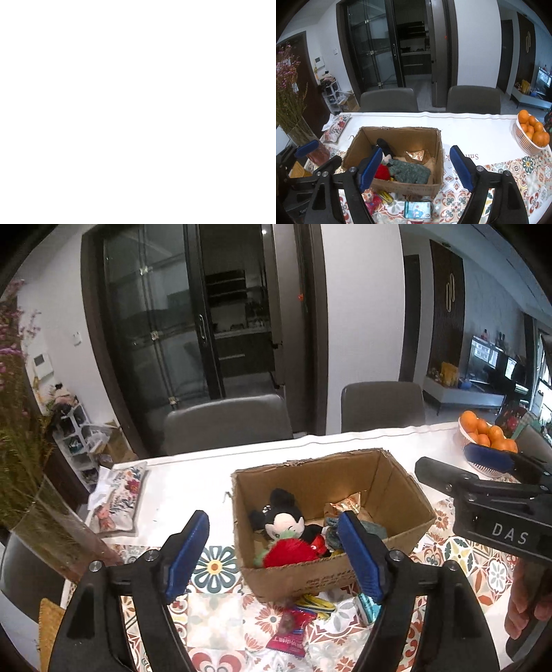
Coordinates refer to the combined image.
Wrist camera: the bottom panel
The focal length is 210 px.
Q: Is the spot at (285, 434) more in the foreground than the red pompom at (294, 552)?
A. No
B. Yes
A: A. No
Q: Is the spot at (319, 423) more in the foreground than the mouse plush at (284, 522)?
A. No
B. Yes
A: A. No
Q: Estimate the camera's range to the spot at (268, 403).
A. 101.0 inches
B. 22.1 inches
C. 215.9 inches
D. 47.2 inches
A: B. 22.1 inches
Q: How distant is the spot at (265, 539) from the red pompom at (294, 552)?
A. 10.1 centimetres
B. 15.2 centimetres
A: A. 10.1 centimetres
